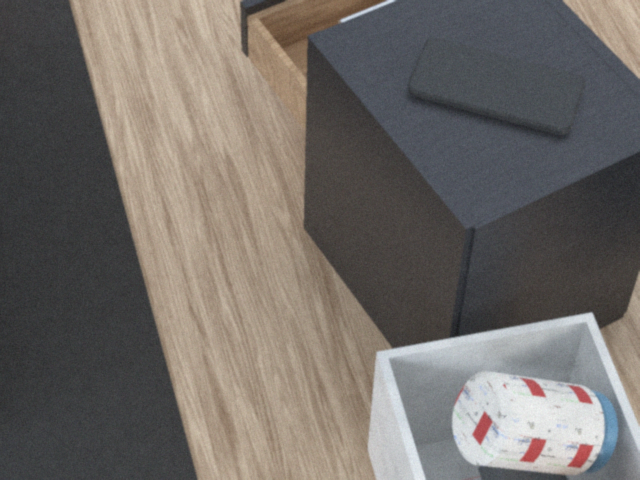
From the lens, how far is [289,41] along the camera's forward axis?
165.1 cm

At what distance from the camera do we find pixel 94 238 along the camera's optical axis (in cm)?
243.4

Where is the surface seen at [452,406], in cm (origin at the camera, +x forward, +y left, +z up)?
(143.2, -12.4, -15.6)

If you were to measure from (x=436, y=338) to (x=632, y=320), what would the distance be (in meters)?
0.256

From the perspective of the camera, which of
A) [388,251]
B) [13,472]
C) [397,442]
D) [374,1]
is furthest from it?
[13,472]

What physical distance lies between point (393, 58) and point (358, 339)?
31.1cm

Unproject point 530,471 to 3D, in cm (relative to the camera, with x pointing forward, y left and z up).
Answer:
(133.3, -18.4, -20.2)

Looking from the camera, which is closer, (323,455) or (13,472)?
(323,455)

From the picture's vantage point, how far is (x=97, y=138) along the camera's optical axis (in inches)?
100.92

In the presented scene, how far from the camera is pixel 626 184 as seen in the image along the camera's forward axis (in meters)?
1.366

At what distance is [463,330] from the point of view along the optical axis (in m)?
1.402

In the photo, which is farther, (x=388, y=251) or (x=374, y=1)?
(x=374, y=1)

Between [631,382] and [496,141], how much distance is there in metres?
0.337

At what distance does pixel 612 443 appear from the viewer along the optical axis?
1.297 meters

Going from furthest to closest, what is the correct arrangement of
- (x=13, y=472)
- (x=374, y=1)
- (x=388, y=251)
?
(x=13, y=472) → (x=374, y=1) → (x=388, y=251)

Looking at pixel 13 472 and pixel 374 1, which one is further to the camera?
pixel 13 472

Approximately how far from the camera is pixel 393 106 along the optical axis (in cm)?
136.1

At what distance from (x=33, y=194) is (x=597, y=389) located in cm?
134.4

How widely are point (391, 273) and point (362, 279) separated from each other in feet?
0.268

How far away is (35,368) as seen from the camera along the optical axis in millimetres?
2283

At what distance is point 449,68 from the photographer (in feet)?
4.525

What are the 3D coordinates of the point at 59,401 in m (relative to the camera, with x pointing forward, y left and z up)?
(2.249, 0.383, -0.238)

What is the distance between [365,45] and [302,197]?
11.74 inches
